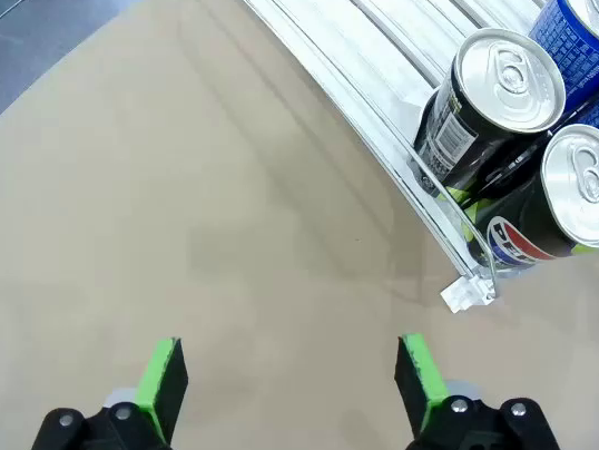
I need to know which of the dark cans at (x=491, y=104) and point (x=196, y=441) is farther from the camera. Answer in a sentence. My answer is point (x=196, y=441).
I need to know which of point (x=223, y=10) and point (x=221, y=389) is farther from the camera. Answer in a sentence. My answer is point (x=223, y=10).
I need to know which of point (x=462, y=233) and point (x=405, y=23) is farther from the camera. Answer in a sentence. My answer is point (x=405, y=23).
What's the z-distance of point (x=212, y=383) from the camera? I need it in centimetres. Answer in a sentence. The depth is 25.6 cm.
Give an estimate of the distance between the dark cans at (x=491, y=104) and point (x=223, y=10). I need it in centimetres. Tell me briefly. roughly 25.4 cm
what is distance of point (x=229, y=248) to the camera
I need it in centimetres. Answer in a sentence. Its depth is about 27.1 cm.
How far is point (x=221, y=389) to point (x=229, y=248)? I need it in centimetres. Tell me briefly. roughly 9.8 cm
